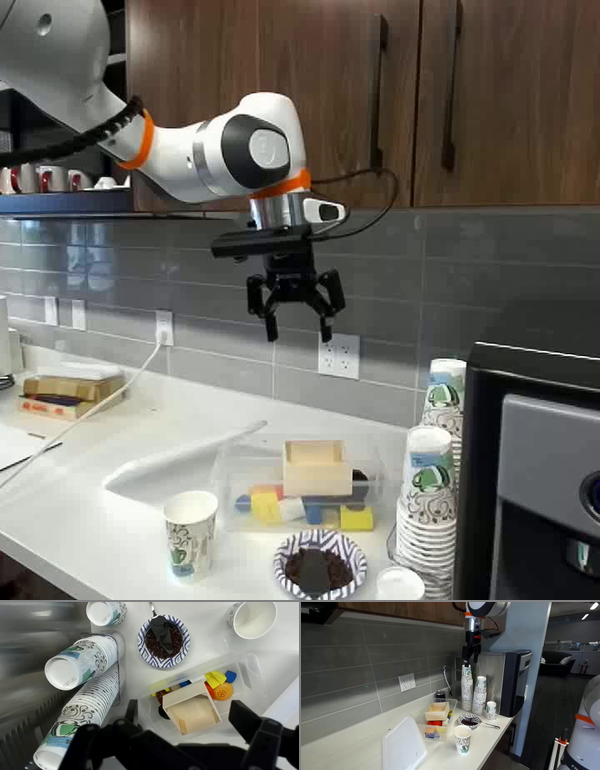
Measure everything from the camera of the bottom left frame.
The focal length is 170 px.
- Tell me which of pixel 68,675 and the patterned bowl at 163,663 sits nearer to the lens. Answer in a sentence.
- Between pixel 68,675 and the patterned bowl at 163,663, the lens is nearest to pixel 68,675.
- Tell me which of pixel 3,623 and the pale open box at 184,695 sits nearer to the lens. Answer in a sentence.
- Between pixel 3,623 and the pale open box at 184,695, the lens is nearest to pixel 3,623.
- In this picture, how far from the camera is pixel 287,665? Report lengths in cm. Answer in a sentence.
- Along the camera's viewing axis, pixel 287,665 is 47 cm out.
